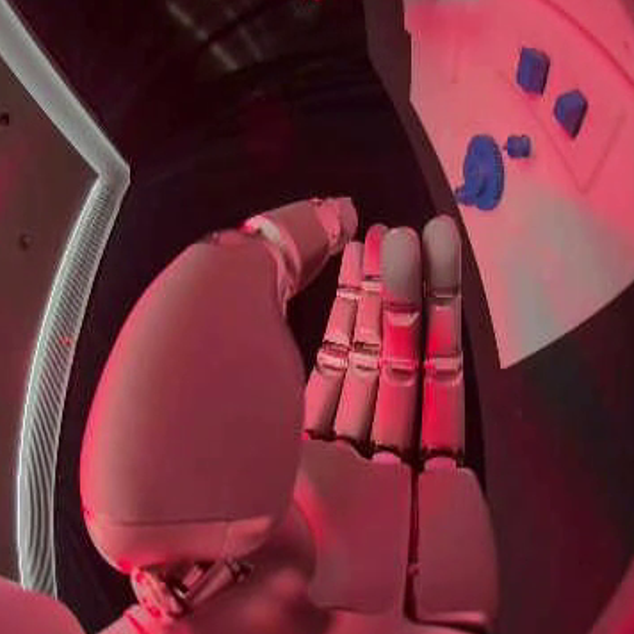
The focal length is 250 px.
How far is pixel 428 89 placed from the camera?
25.3cm

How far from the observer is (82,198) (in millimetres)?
976

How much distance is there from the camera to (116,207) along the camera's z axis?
122.0 cm

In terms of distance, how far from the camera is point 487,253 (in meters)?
0.229

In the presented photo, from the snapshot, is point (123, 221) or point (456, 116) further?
point (123, 221)

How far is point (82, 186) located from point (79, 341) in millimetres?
829

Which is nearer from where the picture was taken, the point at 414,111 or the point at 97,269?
the point at 414,111

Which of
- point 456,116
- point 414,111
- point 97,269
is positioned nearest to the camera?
point 456,116

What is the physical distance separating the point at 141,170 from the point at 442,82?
183.2cm

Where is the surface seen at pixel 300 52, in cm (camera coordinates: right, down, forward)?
(-4.2, -93.6, 81.9)

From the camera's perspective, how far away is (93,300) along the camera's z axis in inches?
45.06

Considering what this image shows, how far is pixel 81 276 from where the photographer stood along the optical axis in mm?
1042

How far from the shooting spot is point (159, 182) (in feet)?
4.025

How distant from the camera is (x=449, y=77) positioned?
19.5 centimetres

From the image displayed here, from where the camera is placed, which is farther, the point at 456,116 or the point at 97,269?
the point at 97,269

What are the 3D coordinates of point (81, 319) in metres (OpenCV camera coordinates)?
(-1.503, 0.040, 1.077)

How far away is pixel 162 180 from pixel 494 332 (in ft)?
5.503

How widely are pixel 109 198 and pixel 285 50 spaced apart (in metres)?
1.350

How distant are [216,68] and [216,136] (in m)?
0.373

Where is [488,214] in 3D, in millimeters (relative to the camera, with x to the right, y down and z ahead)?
(181, -80, 210)

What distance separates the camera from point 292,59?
84.9 cm

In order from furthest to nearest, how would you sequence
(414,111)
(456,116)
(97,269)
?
(97,269), (414,111), (456,116)

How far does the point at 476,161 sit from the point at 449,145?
77 mm
